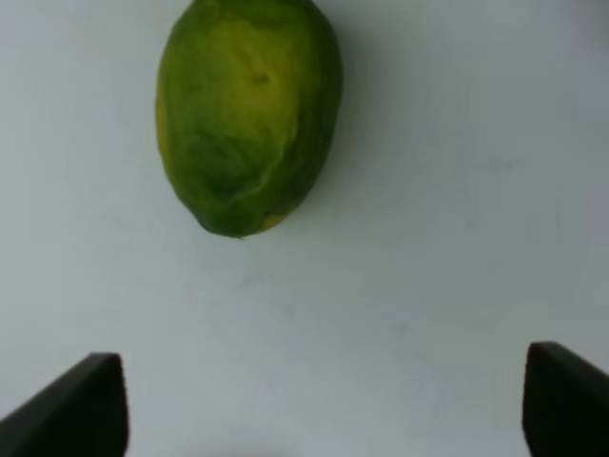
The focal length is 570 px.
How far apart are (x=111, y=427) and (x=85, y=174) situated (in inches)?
5.59

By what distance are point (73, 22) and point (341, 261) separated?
14.2cm

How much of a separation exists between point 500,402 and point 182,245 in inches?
5.68

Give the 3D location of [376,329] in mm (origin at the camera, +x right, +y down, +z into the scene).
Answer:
(29, 39, 234)

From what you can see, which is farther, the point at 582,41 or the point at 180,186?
the point at 582,41

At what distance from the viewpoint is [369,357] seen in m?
0.235

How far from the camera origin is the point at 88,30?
0.228 m

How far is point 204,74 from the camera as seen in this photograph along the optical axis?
0.170 meters

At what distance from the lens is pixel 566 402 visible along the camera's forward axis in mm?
101

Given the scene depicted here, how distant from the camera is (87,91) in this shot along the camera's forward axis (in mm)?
230

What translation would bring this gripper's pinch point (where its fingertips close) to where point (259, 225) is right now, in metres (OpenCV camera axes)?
(-0.019, -0.033, 0.069)

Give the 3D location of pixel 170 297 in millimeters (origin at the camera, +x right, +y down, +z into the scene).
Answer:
(-54, 26, 233)

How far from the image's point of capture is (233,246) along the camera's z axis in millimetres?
233

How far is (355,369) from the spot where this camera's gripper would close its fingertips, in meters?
0.119

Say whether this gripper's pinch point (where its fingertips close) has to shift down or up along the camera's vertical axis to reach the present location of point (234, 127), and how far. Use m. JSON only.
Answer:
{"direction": "up", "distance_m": 0.062}

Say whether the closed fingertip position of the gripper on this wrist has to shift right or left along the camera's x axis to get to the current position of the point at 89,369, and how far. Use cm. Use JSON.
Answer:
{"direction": "left", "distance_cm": 4.4}

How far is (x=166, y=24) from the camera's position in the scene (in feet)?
0.746

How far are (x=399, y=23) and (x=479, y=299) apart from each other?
11.5 centimetres

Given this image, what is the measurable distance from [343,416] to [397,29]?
0.517 ft

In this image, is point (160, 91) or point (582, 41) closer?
point (160, 91)

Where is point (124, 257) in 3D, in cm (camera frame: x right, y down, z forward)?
(-7.3, 1.0, 23.3)

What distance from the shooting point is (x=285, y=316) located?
0.768 feet

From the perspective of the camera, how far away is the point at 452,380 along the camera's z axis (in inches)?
9.25

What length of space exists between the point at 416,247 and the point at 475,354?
50mm
